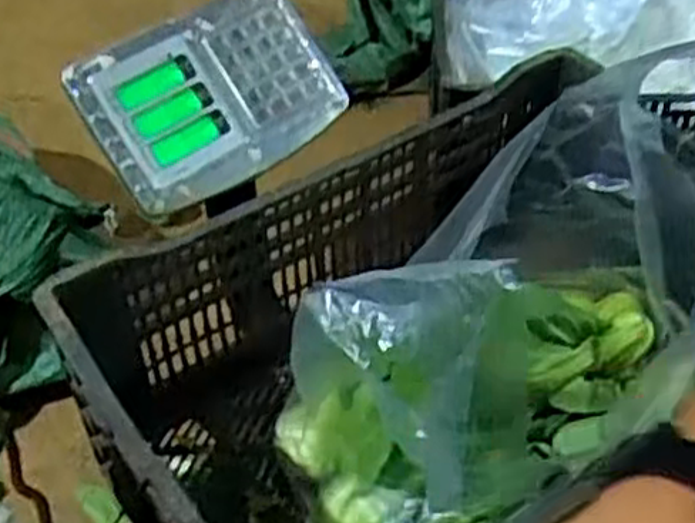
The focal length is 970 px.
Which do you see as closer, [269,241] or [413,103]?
[269,241]

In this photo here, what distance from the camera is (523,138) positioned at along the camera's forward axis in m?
0.756

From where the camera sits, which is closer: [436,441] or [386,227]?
[436,441]

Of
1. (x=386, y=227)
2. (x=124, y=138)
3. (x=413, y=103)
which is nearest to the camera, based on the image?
(x=124, y=138)

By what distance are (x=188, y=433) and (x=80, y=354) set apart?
240 millimetres

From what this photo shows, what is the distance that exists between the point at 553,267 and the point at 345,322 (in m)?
0.332

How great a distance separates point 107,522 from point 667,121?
2.523 ft

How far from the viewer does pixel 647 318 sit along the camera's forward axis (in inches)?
35.80

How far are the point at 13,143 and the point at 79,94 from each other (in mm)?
351

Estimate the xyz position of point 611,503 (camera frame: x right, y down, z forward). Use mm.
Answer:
(87, 80, 320)

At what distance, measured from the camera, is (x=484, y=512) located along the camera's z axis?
74.4cm

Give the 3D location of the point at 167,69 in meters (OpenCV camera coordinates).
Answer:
(-0.164, -0.175, 0.880)

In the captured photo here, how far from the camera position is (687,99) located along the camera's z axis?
3.726ft

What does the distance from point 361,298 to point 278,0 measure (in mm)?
427

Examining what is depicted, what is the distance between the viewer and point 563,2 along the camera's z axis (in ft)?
4.343

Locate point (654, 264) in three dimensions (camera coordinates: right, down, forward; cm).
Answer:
(25.8, 0.2, 80.9)

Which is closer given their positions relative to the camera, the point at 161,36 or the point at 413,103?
the point at 161,36

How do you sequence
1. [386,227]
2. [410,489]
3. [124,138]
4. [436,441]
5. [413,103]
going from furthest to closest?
1. [413,103]
2. [386,227]
3. [124,138]
4. [410,489]
5. [436,441]

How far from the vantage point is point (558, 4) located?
1329mm

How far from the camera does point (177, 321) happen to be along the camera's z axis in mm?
876

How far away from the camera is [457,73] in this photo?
48.58 inches

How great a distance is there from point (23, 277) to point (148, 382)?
0.760 ft

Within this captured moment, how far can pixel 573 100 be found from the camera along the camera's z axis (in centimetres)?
73.6
